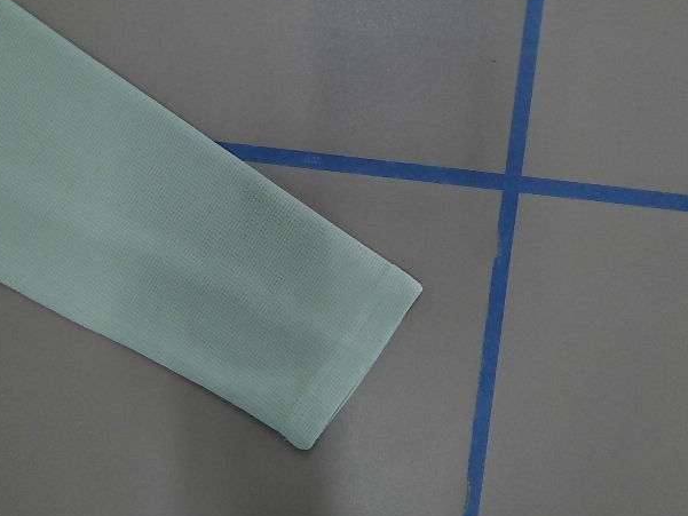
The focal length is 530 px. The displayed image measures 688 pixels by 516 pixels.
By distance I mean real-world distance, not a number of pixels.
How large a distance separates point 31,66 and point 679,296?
0.417m

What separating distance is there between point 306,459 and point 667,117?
301 mm

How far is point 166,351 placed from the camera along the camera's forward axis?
0.326m

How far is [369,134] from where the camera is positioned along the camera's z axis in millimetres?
319

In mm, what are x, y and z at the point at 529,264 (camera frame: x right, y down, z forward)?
(112, 4, 318)

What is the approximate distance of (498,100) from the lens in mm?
316

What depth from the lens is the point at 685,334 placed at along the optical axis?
31.7 cm

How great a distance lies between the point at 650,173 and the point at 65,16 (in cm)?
36.6

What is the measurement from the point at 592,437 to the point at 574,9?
25.8 cm

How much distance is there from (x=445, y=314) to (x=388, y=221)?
0.217 feet

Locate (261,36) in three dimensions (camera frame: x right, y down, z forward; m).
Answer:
(-0.050, -0.134, 0.319)

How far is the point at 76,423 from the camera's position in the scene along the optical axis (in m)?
0.329

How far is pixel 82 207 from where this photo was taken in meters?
0.325

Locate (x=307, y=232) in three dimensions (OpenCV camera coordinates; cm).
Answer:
(-2.2, -1.5, 32.1)

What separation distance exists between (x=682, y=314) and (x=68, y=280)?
14.73 inches

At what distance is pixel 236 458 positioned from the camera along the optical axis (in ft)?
1.072

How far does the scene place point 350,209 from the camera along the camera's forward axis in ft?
1.051

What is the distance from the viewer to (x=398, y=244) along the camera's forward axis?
320 millimetres
